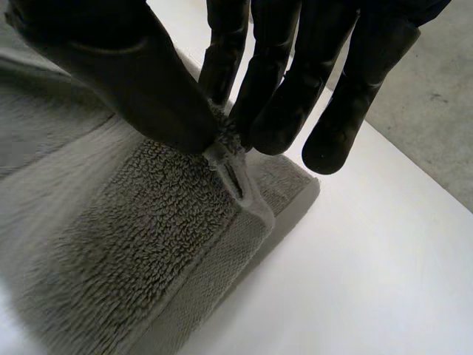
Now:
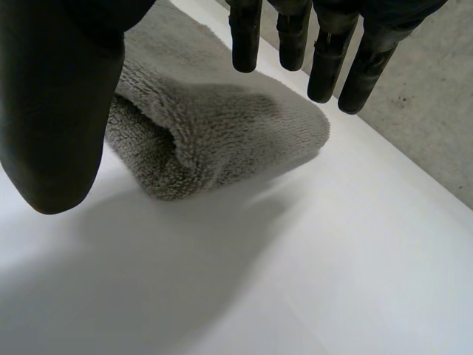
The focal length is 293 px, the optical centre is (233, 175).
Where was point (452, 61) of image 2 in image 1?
out of view
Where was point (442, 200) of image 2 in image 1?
[364, 140]
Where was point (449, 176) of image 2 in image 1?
[379, 117]
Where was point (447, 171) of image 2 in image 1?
[377, 113]
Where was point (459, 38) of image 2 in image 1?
out of view
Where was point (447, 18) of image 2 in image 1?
out of view
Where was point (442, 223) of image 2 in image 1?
[351, 160]
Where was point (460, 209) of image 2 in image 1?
[384, 148]
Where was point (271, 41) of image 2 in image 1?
out of view
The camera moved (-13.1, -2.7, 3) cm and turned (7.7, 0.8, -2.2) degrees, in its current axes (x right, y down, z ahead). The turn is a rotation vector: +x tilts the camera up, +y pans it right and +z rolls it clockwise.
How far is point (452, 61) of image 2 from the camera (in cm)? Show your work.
Same point in image 1: out of view, so can't triangulate
Depth ≈ 50.7 cm
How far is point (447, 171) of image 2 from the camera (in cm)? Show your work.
Same point in image 1: (377, 113)
Lens distortion: small
With the camera's turn undone = (377, 113) rotated by (-7.7, -0.8, 2.2) degrees = (371, 159)
Disparity in x = 371 − 447 = -76 px
Pixels from centre = 371 − 233 = 138 px
Depth = (focal length × move right − pixels from centre × move ahead) ÷ disparity = (293 × (-13.1) − 138 × 3) ÷ (-76) = (-3838.3 − 414) ÷ (-76) = -4252.3 ÷ (-76) = 56.0 cm
